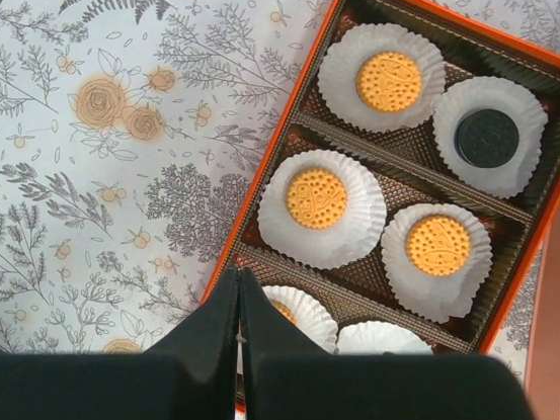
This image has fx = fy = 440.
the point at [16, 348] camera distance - 0.355 metres
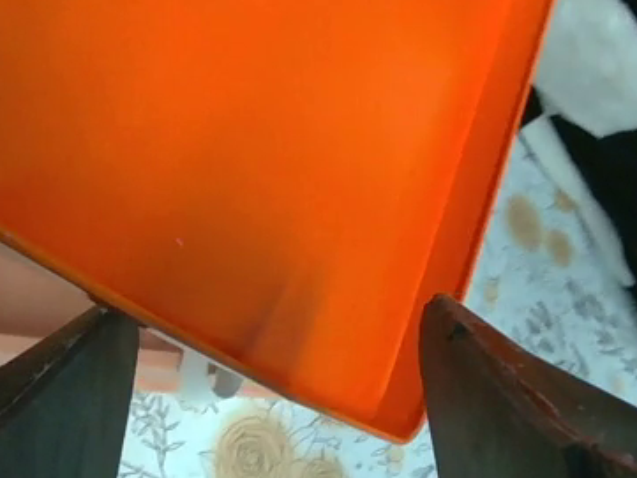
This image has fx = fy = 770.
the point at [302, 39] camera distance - 0.195 metres
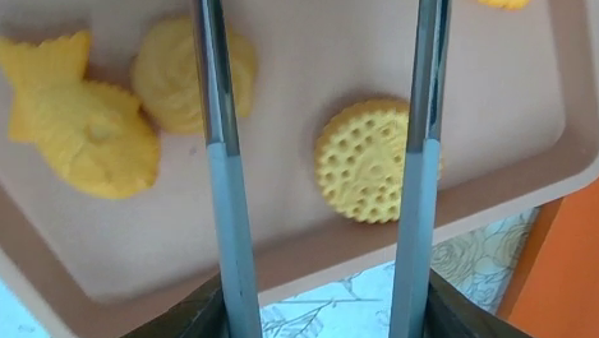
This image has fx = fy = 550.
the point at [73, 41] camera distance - 0.179 metres
